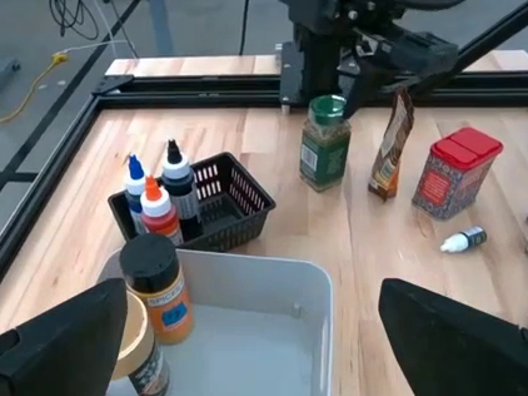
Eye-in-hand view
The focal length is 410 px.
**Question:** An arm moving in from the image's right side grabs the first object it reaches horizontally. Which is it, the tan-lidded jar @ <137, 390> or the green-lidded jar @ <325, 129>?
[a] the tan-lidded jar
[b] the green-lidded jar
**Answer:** b

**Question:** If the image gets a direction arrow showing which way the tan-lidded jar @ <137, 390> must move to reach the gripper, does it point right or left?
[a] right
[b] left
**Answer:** a

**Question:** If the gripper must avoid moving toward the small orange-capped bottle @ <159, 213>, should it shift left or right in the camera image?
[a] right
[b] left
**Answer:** a

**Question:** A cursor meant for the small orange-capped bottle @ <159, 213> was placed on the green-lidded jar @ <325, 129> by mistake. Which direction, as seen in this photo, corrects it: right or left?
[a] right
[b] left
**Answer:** b

